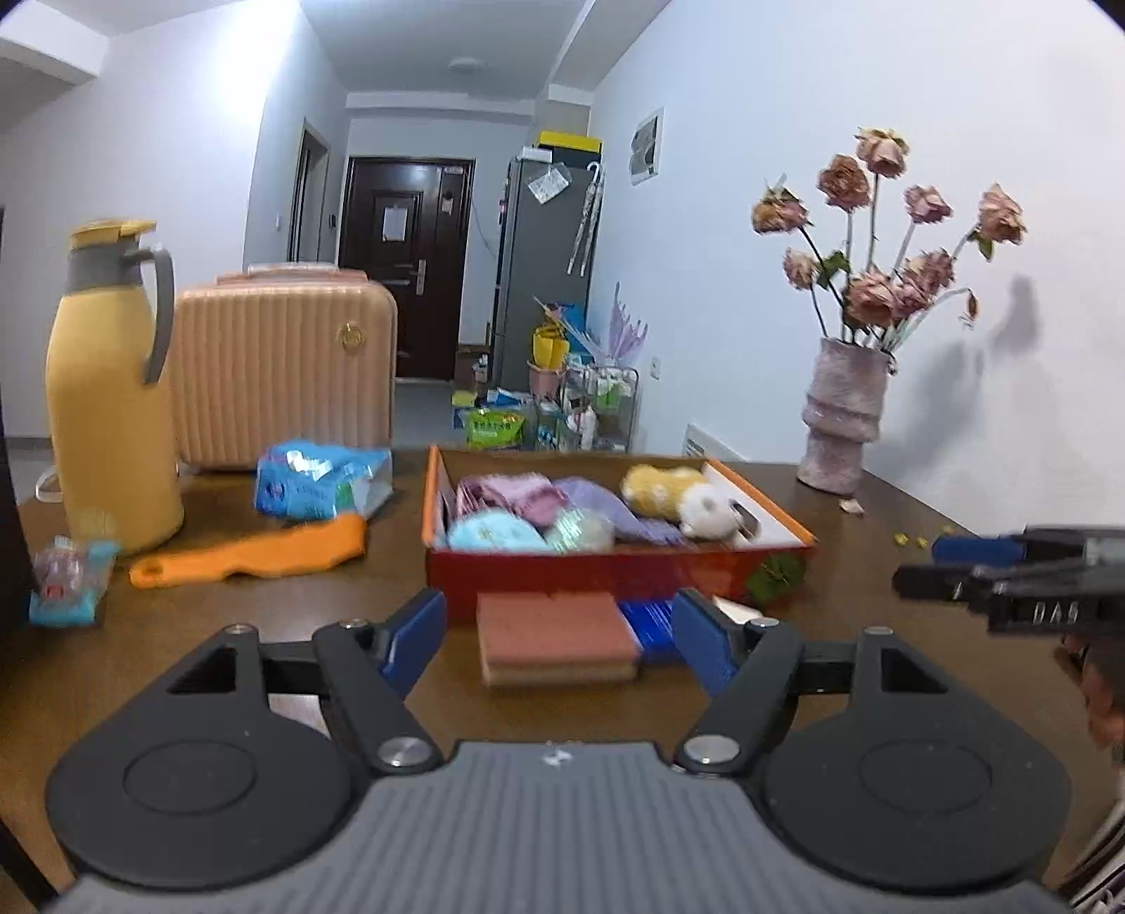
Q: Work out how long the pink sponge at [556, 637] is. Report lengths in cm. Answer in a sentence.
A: Measured along its longest side, the pink sponge at [556, 637] is about 10.6 centimeters.
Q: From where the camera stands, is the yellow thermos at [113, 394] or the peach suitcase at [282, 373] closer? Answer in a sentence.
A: Of the two, the yellow thermos at [113, 394] and the peach suitcase at [282, 373], the one nearest the camera is the yellow thermos.
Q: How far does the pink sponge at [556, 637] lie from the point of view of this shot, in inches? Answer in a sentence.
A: The estimated depth of the pink sponge at [556, 637] from the camera is 13.4 inches.
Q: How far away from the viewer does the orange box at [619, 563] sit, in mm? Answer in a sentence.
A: Measured from the camera, the orange box at [619, 563] is 385 millimeters away.
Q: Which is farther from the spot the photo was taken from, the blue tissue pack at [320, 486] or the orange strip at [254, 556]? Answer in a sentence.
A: From the camera's viewpoint, the farther of the blue tissue pack at [320, 486] and the orange strip at [254, 556] is the blue tissue pack.
